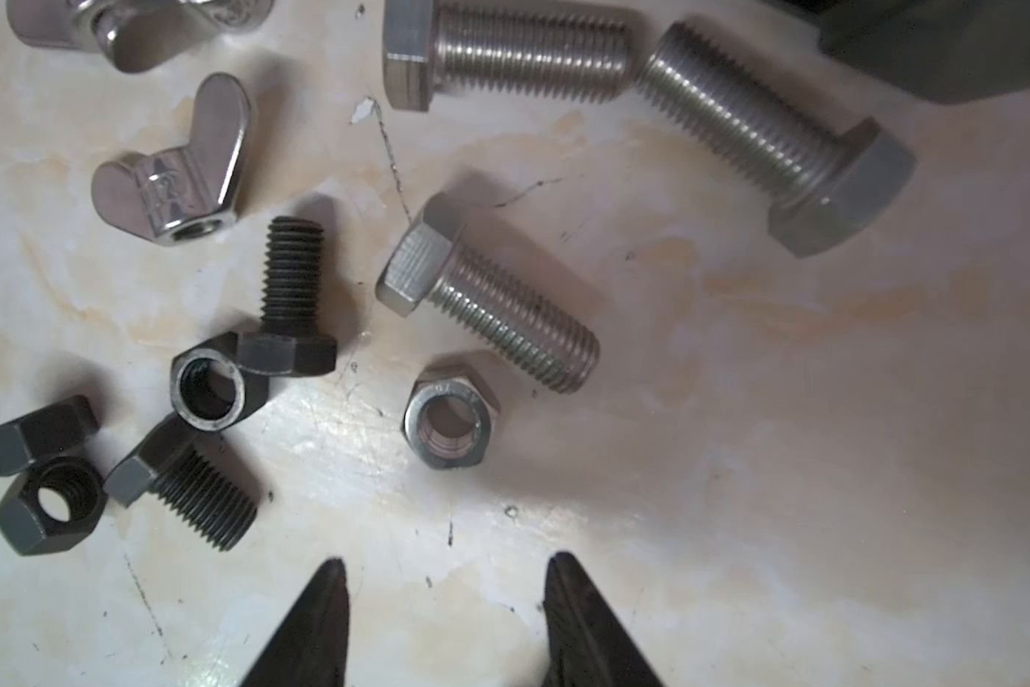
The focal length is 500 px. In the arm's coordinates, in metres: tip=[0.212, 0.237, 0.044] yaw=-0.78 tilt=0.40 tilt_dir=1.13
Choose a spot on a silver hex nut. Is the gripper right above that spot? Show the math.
Silver hex nut: pixel (447, 427)
Spot straight below the gripper: (473, 502)
Gap right in the image ≈ -0.006 m
Gap up in the image ≈ 0.020 m
Image right, in the arm's axes = (cos(yaw), sin(yaw)) = (cos(-0.78), sin(-0.78)) = (0.711, -0.703)
Image up, in the arm's axes = (-sin(yaw), cos(yaw)) = (0.703, 0.711)
Move = gap right × image right + gap up × image up = -0.006 × (0.711, -0.703) + 0.020 × (0.703, 0.711) = (0.010, 0.018) m
Goal = tip + move = (0.212, 0.237) + (0.010, 0.018) = (0.222, 0.255) m
Distance to move = √(0.010² + 0.018²) = 0.021 m
Lined up (within 0.02 m)? 0.021 ≥ 0.02, so no
